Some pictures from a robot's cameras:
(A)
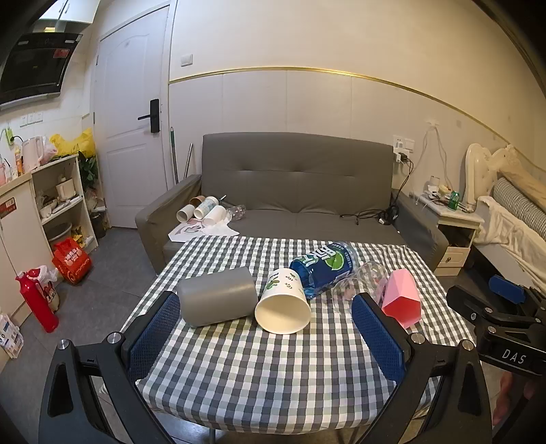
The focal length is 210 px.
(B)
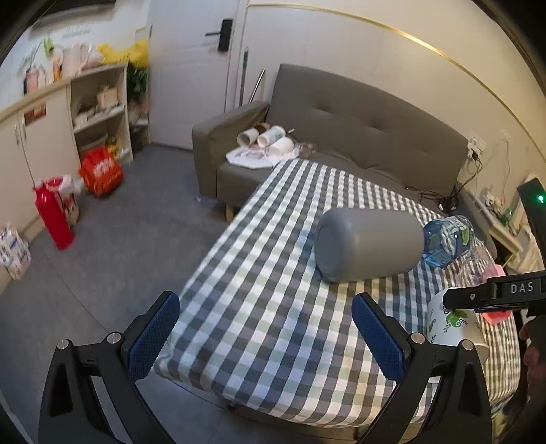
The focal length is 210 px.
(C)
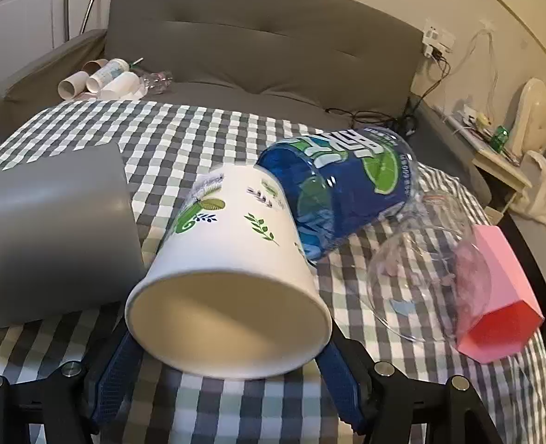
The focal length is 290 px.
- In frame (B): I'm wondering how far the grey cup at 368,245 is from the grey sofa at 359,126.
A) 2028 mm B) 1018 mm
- B)
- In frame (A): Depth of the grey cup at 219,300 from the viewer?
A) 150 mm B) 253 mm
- B)
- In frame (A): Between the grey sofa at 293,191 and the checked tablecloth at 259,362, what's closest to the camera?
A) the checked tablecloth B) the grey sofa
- A)
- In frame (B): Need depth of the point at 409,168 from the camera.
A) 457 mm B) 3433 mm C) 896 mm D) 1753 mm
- C)
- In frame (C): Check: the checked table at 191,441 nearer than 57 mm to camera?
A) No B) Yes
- A)
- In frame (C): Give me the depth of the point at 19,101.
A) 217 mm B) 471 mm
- B)
